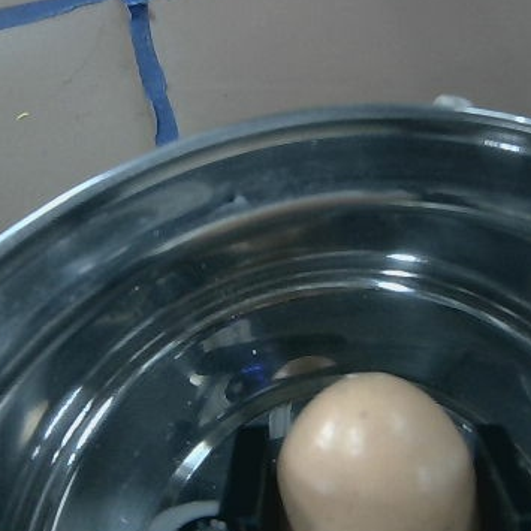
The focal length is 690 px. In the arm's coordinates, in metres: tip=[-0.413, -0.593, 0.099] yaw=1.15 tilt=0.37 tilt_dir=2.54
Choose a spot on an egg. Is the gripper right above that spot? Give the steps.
Egg: at (376, 465)
Going straight down, the gripper lands at: (368, 468)
Offset right in the picture ~ -0.003 m
Offset up in the picture ~ 0.003 m
Picture right, in the arm's axes = (cos(yaw), sin(yaw)) = (cos(1.15), sin(1.15)) = (0.408, 0.913)
Picture up, in the arm's axes = (-sin(yaw), cos(yaw)) = (-0.913, 0.408)
Move = offset right * picture right + offset up * picture up = -0.003 * (0.408, 0.913) + 0.003 * (-0.913, 0.408) = (-0.004, -0.002) m
Goal = tip + move = (-0.413, -0.593) + (-0.004, -0.002) = (-0.417, -0.595) m
Distance to move = sqrt((-0.004)**2 + (-0.002)**2) = 0.004 m
Lined up (within 0.02 m)? 0.004 < 0.02, so yes
